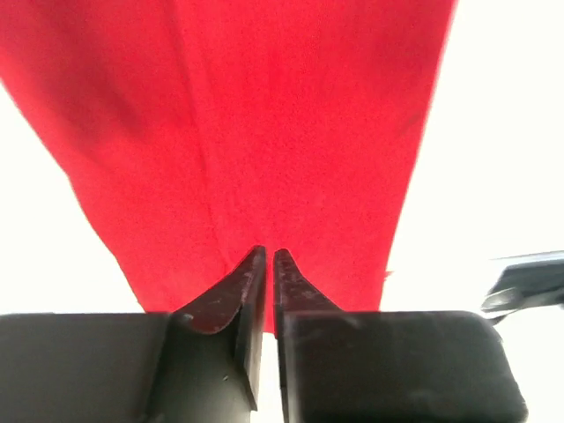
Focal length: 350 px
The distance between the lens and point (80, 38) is 14 centimetres.
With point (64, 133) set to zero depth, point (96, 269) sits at 8 centimetres.
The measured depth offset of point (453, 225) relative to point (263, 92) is 9 centimetres.
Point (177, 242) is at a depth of 24 centimetres.
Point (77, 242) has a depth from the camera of 24 centimetres.
